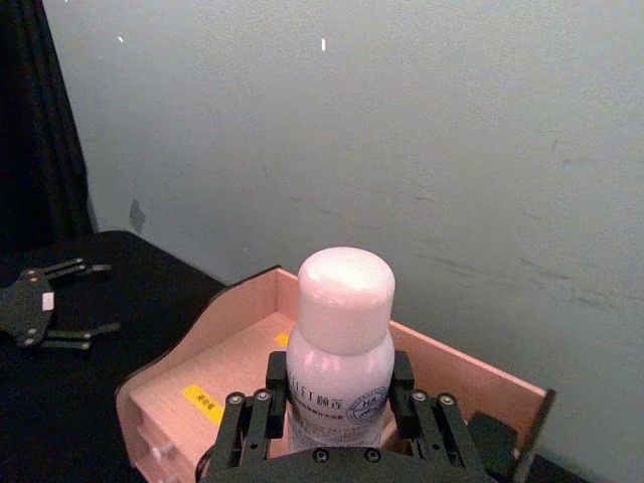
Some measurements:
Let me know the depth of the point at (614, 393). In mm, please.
334
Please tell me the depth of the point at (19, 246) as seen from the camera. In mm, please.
889
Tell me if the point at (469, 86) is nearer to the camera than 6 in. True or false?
False
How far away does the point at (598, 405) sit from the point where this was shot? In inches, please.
13.6
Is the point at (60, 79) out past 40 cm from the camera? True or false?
True
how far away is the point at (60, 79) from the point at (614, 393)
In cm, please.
106.3
